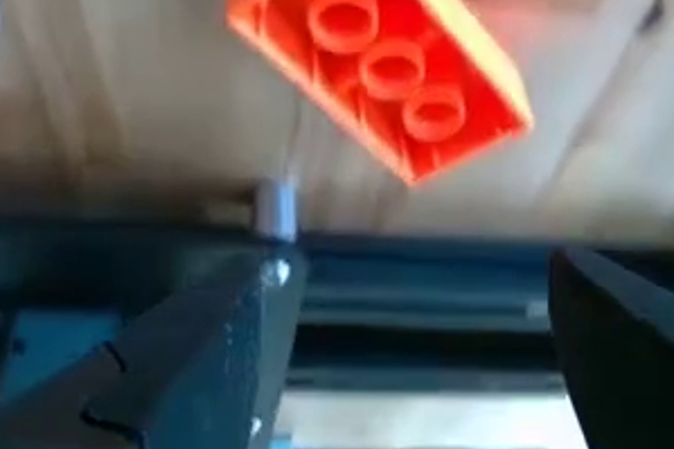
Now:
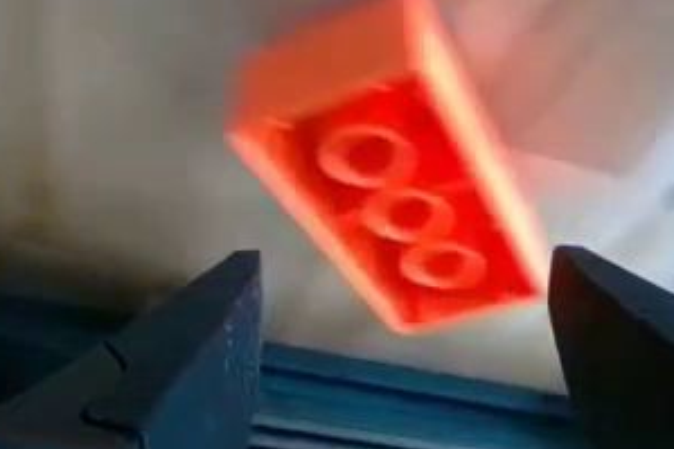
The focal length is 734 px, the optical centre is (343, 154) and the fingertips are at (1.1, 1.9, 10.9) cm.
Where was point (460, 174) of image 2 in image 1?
[430, 27]
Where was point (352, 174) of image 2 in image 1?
[339, 43]
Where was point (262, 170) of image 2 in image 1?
[265, 50]
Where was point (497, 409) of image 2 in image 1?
[519, 265]
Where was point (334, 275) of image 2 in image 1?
[353, 144]
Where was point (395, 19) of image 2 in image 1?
out of view
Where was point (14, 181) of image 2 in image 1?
[75, 107]
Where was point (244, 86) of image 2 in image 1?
out of view
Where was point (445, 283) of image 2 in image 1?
[440, 133]
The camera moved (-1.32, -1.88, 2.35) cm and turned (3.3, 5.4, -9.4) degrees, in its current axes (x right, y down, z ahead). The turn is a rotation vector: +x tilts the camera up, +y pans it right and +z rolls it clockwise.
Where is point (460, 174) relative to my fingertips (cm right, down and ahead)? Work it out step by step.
In image 1: (430, 27)
Lens distortion: small
Corrected for the turn = (430, 27) rotated by (-3.3, -5.4, 9.4) degrees = (376, 81)
Parallax in y = 81 − 174 = -93 px
Pixels from centre = 81 − 154 = -73 px
Depth = (focal length × move down − pixels from centre × move ahead) ÷ parallax = (734 × (-1.88) − (-73) × 2.35) ÷ (-93) = (-1379.92 − (-171.55)) ÷ (-93) = -1208.37 ÷ (-93) = 13.0 cm
Right of the camera = (x − centre x) × depth ÷ focal length = (460 − 343) × 13.0 ÷ 734 = 2.1 cm
Down from the camera = (y − centre y) × depth ÷ focal length = (174 − 154) × 13.0 ÷ 734 = 0.4 cm
Offset = (right, down, depth) − fingertips = (2.1, 0.4, 13.0) − (1.1, 1.9, 10.9) = (1.0, -1.5, 2.1) cm
Between the fingers? no
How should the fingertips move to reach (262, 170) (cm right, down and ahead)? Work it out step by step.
In image 1: (265, 50)
Lens distortion: small
Corrected for the turn = (265, 50) rotated by (-3.3, -5.4, 9.4) degrees = (210, 74)
Parallax in y = 74 − 170 = -96 px
Pixels from centre = 74 − 154 = -80 px
Depth = (focal length × move down − pixels from centre × move ahead) ÷ parallax = (734 × (-1.88) − (-80) × 2.35) ÷ (-96) = (-1379.92 − (-188)) ÷ (-96) = -1191.92 ÷ (-96) = 12.4 cm
Right of the camera = (x − centre x) × depth ÷ focal length = (262 − 343) × 12.4 ÷ 734 = -1.4 cm
Down from the camera = (y − centre y) × depth ÷ focal length = (170 − 154) × 12.4 ÷ 734 = 0.3 cm
Offset = (right, down, depth) − fingertips = (-1.4, 0.3, 12.4) − (1.1, 1.9, 10.9) = (-2.5, -1.6, 1.5) cm
Between the fingers? no
